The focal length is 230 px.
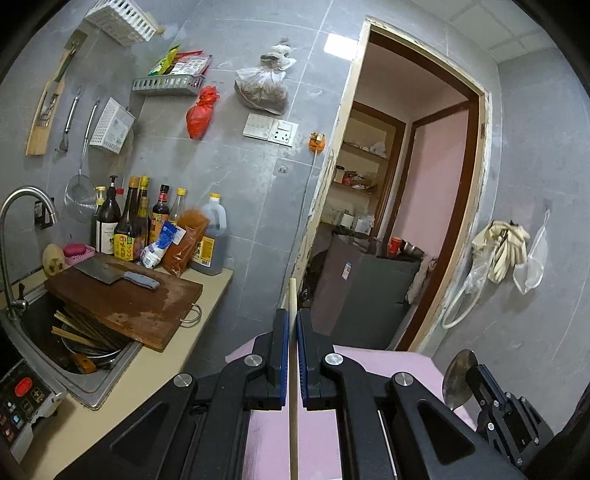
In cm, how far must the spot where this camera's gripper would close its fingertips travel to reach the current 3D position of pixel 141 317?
37.9

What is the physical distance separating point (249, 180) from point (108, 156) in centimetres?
51.8

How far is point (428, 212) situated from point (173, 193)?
1.536m

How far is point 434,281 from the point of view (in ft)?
3.187

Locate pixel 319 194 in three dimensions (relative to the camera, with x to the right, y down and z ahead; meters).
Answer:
(0.094, -0.216, 0.749)

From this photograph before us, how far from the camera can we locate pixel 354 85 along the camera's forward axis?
636 mm

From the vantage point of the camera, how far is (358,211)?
2135 millimetres

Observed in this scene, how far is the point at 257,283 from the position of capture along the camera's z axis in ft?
2.684

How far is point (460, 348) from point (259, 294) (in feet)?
3.167

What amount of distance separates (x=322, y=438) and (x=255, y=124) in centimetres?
83.2

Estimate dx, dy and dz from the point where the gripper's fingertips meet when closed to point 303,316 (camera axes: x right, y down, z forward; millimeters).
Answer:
(6, -5, -17)

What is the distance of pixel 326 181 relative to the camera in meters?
0.746

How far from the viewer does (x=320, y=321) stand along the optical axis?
4.982 feet

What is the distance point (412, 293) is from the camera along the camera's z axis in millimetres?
1253

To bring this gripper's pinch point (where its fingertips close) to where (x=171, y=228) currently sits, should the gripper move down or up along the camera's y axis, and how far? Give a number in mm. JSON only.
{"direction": "up", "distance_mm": 128}

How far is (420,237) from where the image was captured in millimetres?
1422

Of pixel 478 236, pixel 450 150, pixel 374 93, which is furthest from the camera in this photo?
pixel 374 93

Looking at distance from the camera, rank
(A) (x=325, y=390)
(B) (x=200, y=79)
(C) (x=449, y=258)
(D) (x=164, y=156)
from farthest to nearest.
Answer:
(C) (x=449, y=258) → (D) (x=164, y=156) → (B) (x=200, y=79) → (A) (x=325, y=390)

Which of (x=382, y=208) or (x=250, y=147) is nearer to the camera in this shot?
(x=250, y=147)

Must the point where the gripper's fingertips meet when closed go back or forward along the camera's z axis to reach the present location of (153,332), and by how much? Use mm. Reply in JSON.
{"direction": "forward", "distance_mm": 210}

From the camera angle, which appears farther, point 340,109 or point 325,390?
point 340,109

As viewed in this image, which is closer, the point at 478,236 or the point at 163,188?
the point at 163,188

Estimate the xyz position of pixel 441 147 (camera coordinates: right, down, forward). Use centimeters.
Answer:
(110.0, -81.0, 125.6)

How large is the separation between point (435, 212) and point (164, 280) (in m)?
1.553

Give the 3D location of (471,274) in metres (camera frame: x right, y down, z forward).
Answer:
(0.743, 0.070, 0.718)

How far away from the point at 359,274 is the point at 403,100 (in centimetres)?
184.6

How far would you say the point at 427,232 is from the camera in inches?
53.33
